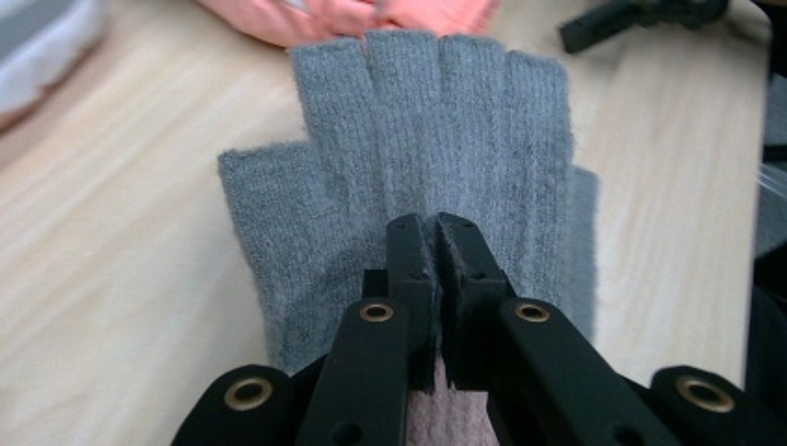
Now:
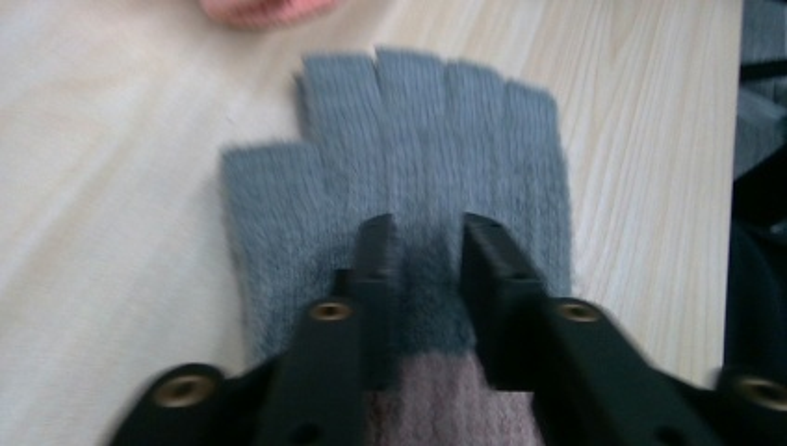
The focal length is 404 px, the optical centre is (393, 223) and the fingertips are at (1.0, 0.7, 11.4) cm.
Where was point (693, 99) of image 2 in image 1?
[718, 181]
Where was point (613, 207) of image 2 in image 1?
[652, 260]
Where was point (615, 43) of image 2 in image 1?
[656, 131]
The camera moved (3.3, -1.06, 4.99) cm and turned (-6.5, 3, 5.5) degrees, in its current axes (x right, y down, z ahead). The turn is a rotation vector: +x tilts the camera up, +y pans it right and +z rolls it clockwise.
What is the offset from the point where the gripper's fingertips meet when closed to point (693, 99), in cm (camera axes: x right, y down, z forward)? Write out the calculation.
In image 1: (718, 181)
Lens distortion: small
Without the rotation = (718, 181) rotated by (6.5, -3, -5.5) degrees = (684, 107)
Parallax in x = 684 − 693 = -9 px, too small to triangulate
Depth by eye ≈ 18.9 cm
Right of the camera ≈ 14.2 cm
Down from the camera ≈ -5.9 cm
From the fingertips = (right, down, depth) − fingertips = (14.2, -5.9, 18.9) − (1.0, 0.7, 11.4) = (13.2, -6.6, 7.5) cm
Between the fingers? no
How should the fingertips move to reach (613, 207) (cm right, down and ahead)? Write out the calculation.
In image 1: (652, 260)
Lens distortion: small
Without the rotation = (652, 260) rotated by (6.5, -3, -5.5) degrees = (623, 190)
Parallax in y = 190 − 207 = -17 px
Pixels from centre = 190 − 223 = -33 px
Depth = (focal length × move down − pixels from centre × move ahead) / parallax = (404 × (-1.06) − (-33) × 4.99) / (-17) = (-428.24 − (-164.67)) / (-17) = -263.57 / (-17) = 15.5 cm
Right of the camera = (x − centre x) × depth / focal length = (613 − 393) × 15.5 / 404 = 8.4 cm
Down from the camera = (y − centre y) × depth / focal length = (207 − 223) × 15.5 / 404 = -0.6 cm
From the fingertips = (right, down, depth) − fingertips = (8.4, -0.6, 15.5) − (1.0, 0.7, 11.4) = (7.4, -1.3, 4.1) cm
Between the fingers? no
